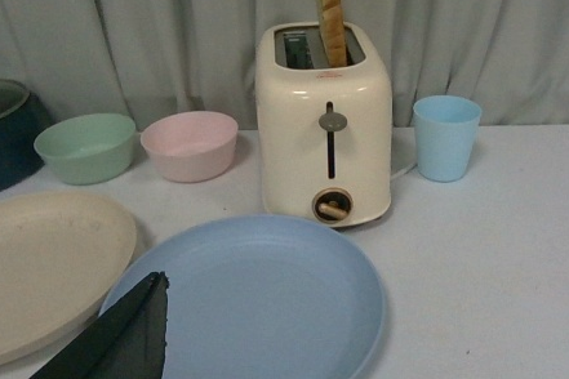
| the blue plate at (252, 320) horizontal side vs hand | left |
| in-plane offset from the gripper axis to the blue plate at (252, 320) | left 6 centimeters / down 26 centimeters |
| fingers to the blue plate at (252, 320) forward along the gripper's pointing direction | 22 centimeters |
